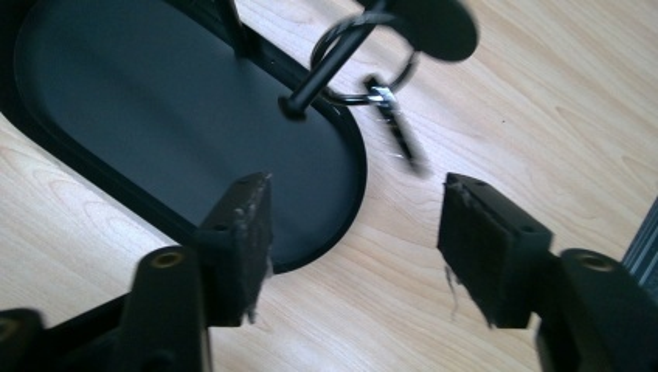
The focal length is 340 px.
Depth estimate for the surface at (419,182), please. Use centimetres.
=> 28.4 centimetres
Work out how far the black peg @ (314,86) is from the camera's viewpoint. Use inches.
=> 3.3 inches
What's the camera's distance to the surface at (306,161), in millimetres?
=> 276 millimetres
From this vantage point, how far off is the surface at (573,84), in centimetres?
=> 30.5 centimetres
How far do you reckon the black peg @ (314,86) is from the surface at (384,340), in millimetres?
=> 250 millimetres
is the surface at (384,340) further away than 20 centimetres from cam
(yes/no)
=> yes
